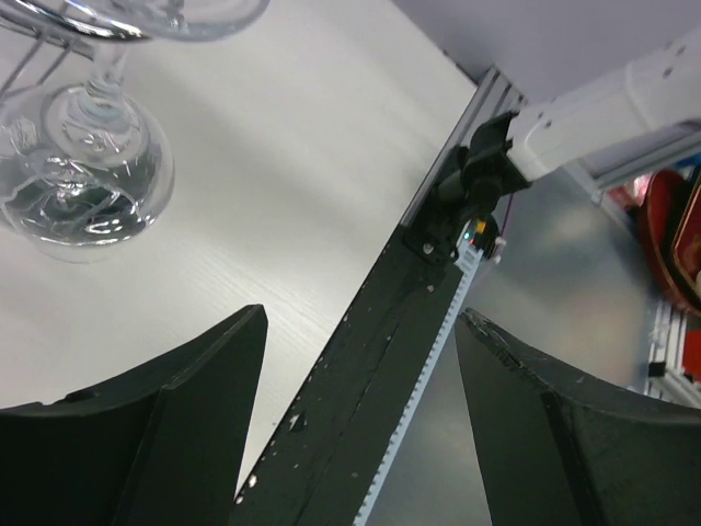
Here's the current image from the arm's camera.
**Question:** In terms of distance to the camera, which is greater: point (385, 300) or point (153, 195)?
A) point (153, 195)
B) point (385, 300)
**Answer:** B)

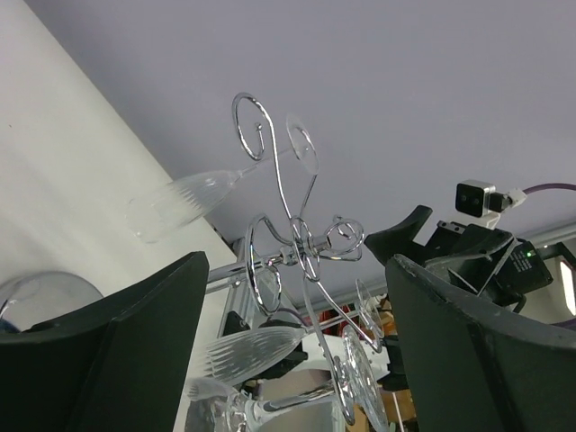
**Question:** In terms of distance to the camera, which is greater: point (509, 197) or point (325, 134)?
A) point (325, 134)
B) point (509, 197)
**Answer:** A)

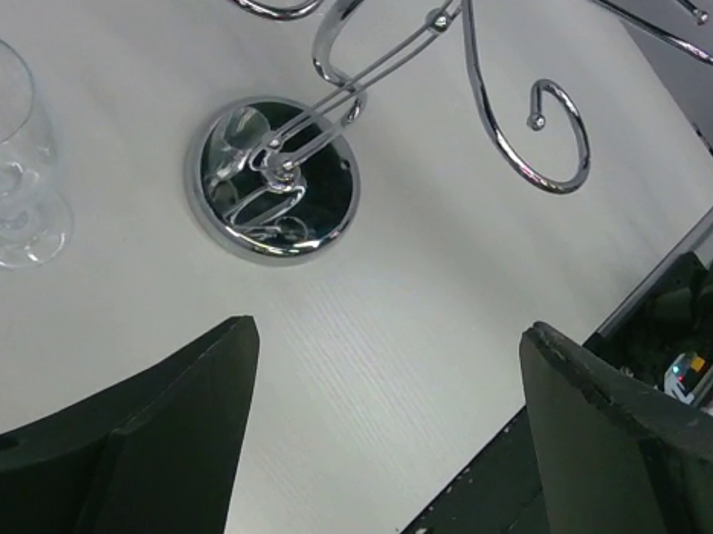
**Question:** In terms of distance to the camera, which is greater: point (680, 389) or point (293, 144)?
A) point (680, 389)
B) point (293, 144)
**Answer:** A)

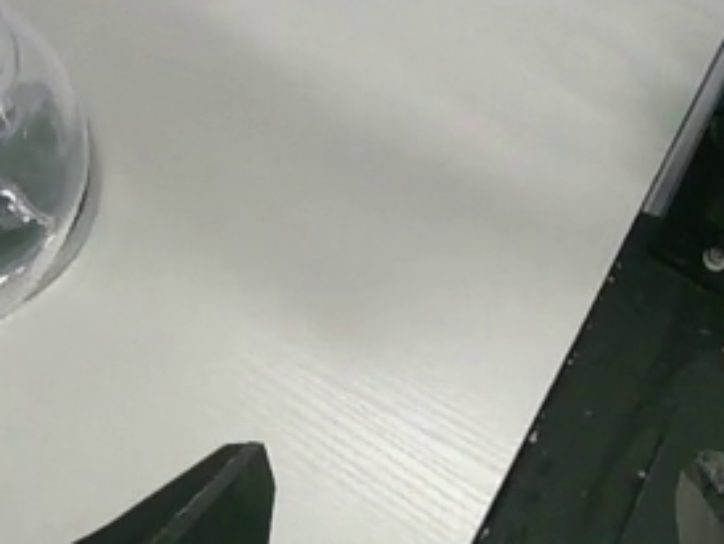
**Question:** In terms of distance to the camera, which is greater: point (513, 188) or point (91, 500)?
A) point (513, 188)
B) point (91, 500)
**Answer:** A)

